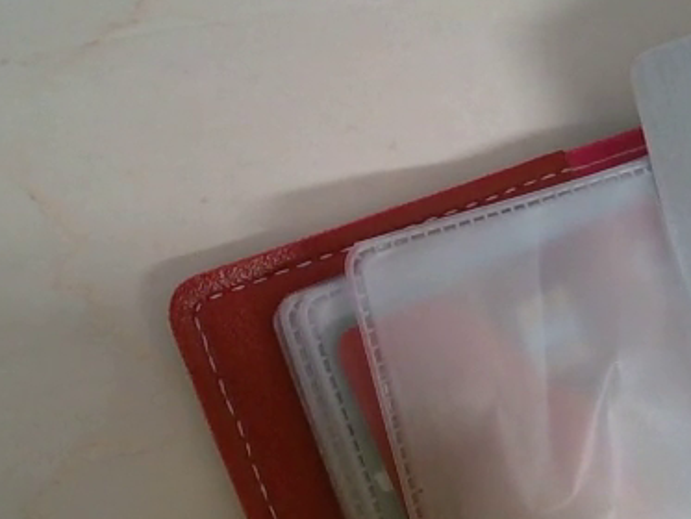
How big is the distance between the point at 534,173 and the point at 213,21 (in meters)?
0.05

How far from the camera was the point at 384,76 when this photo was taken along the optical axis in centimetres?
10.3

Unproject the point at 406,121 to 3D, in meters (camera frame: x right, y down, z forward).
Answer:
(0.009, -0.019, 0.104)

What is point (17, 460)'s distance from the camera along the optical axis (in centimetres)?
9.2

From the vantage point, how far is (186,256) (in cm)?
9.7

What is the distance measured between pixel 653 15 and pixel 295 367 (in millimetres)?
77

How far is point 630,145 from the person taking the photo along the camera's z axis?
101 millimetres

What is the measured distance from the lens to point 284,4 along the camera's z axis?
3.99 inches

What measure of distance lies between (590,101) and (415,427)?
0.06m

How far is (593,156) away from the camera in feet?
0.33

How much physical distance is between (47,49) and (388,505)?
0.07m

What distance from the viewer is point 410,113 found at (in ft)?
0.34

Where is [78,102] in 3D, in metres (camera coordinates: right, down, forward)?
(-0.034, -0.020, 0.096)

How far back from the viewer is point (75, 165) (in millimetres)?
95

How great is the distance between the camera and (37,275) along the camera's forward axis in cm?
9.3

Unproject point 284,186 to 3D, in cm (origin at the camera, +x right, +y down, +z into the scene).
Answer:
(-0.8, -1.0, 10.0)

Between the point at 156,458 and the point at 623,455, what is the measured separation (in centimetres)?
6.2

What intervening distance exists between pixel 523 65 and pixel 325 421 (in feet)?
0.19
